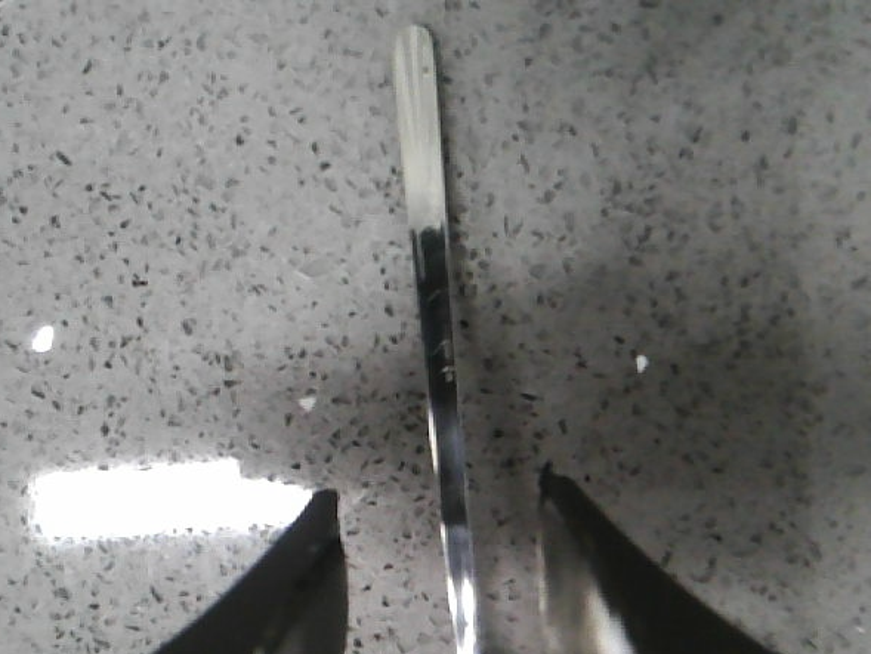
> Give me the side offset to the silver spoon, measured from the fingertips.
Left: 0.6 cm.
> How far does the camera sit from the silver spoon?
15.2 cm.
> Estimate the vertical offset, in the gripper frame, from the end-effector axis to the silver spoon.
Up: 7.0 cm.
